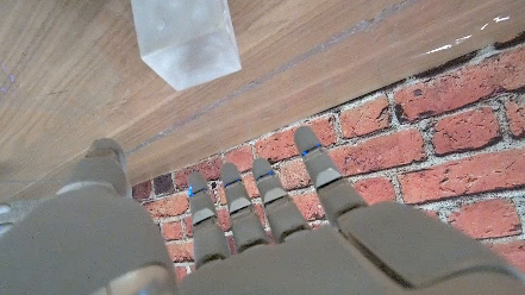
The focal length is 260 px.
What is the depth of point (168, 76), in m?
0.182
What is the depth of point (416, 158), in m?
0.478
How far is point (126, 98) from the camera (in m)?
0.312
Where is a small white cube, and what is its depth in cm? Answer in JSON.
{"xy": [180, 11], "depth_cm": 15.1}
